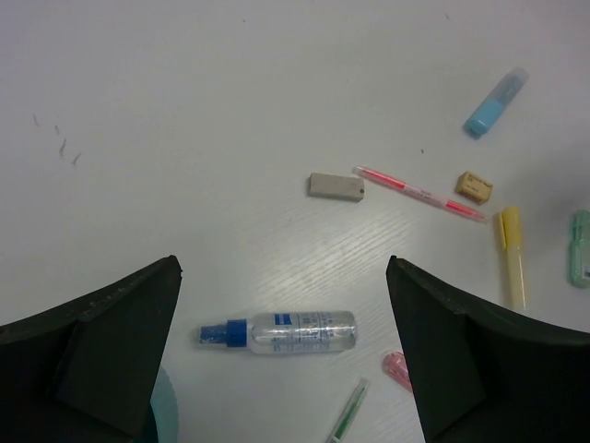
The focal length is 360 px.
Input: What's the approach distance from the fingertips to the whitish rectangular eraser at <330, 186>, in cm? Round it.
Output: Around 18 centimetres forward.
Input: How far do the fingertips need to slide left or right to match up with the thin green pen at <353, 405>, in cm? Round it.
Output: It comes to 5 centimetres to the right.
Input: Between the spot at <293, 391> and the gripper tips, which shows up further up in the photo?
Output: The gripper tips are further up in the photo.
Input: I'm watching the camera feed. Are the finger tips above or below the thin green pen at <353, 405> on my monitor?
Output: In the photo, the finger tips are above the thin green pen at <353, 405>.
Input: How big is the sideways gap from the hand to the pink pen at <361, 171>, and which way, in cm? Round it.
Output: Approximately 7 centimetres to the right.
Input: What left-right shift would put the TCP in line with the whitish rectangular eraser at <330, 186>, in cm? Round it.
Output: 4 centimetres to the right, more or less.
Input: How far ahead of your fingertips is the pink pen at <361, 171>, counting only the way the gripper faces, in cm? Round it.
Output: Still 20 centimetres.
